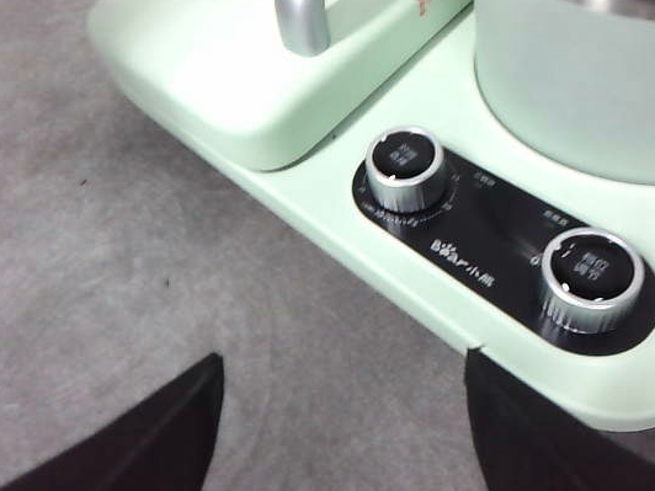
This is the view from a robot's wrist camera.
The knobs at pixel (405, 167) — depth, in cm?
Approx. 22.6 cm.

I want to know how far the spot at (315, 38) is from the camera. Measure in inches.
Approx. 9.7 in.

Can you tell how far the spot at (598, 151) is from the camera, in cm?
Approx. 21.6 cm.

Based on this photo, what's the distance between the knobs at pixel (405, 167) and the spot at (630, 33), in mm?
Approx. 91 mm.

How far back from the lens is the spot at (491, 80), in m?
Approx. 0.243 m.

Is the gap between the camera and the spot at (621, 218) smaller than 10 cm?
No.

